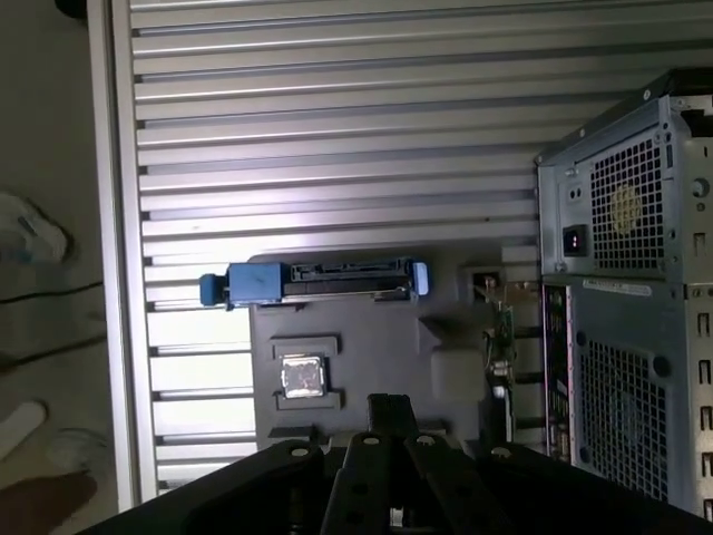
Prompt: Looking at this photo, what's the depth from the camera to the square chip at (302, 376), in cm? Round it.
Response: 36

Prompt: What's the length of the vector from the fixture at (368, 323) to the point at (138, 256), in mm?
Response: 207

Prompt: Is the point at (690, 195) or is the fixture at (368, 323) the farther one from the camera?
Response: fixture at (368, 323)

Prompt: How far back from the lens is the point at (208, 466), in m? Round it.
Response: 0.38

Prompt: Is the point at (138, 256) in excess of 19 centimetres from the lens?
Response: Yes

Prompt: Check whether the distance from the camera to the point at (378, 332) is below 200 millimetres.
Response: No

